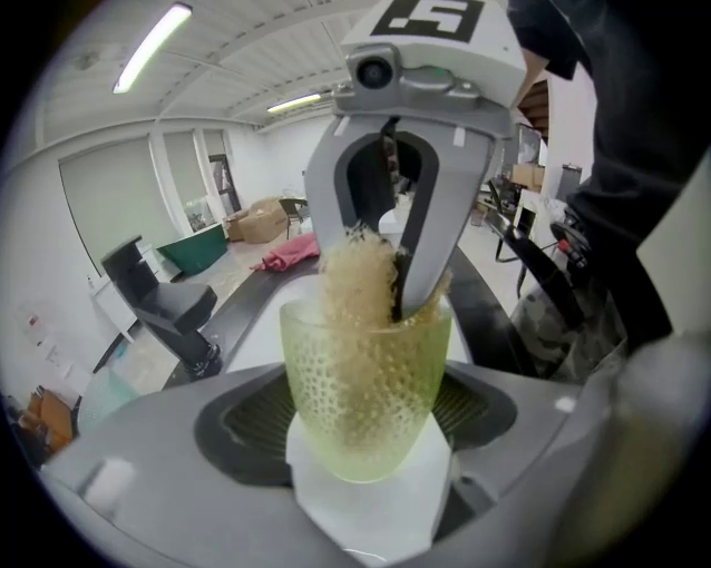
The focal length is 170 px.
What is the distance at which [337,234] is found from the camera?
3.83 inches

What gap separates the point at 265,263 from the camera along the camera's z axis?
0.338 m

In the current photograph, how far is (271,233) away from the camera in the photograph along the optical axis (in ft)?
8.959

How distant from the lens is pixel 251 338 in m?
0.213

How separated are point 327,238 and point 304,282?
218mm

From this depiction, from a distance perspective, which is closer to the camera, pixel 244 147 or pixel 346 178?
pixel 346 178

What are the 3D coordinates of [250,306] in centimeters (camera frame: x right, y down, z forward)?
(-18.1, 4.0, 26.1)

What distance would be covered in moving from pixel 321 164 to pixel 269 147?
223.55 inches

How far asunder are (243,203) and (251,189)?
435 millimetres

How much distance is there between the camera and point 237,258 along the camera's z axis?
2390 mm

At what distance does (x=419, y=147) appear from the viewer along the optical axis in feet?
0.269

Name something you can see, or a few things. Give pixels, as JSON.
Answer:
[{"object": "pale green dimpled cup", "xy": [366, 382]}]

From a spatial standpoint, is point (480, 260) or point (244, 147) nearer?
point (480, 260)

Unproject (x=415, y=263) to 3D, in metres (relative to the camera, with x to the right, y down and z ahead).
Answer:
(0.032, -0.011, 0.085)

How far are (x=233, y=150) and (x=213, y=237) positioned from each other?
2.393 m

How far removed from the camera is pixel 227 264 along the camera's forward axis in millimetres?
2288

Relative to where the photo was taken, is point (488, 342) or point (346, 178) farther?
point (488, 342)

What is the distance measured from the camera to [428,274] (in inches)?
3.36
